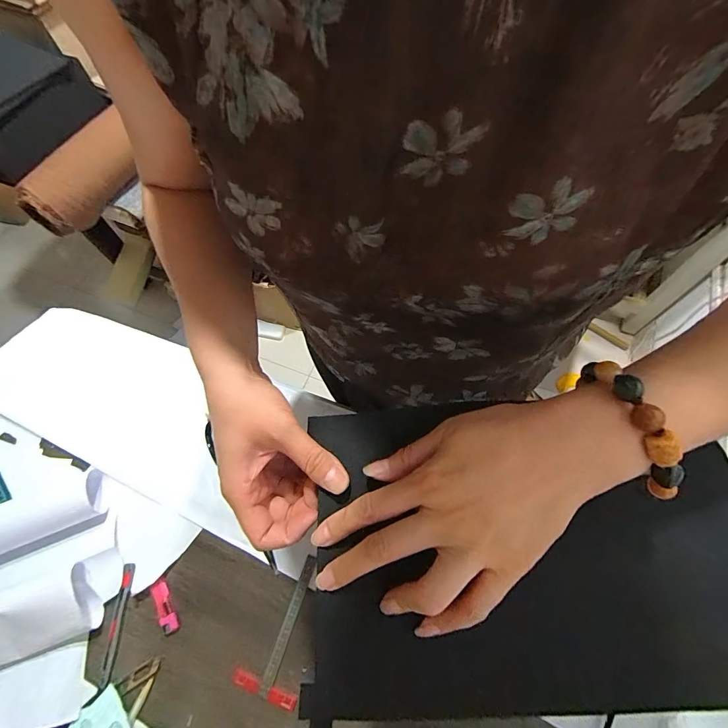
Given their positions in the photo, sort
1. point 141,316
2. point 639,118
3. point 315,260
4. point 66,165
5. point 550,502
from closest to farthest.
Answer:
point 639,118 → point 550,502 → point 315,260 → point 66,165 → point 141,316

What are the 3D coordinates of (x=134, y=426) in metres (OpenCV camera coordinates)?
(-0.562, 0.153, 0.918)

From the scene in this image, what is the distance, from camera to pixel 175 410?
0.977 m

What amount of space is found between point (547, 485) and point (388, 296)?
14.5 cm

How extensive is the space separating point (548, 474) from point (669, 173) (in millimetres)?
149

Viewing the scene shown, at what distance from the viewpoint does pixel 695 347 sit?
0.224m

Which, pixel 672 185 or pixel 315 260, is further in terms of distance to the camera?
pixel 315 260

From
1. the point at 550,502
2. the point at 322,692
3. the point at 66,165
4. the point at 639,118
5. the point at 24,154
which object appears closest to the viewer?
the point at 639,118

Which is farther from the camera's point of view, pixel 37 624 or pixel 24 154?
pixel 24 154

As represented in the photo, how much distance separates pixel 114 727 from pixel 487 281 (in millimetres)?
680

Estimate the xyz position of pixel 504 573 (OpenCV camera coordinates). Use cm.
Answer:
(7.7, 11.4, 20.3)

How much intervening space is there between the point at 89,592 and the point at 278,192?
61.7 centimetres

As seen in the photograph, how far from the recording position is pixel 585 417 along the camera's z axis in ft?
0.650

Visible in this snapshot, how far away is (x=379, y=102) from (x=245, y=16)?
65 millimetres

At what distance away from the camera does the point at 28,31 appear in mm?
1027

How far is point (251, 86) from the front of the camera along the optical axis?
0.172m

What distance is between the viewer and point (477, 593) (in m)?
0.204

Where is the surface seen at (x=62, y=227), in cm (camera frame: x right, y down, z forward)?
(-64.2, -29.0, 79.5)

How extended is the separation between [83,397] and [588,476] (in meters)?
0.984

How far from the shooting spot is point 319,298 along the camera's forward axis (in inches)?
10.73

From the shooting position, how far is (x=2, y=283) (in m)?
1.858

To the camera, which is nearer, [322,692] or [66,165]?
[322,692]

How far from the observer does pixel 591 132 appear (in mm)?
149
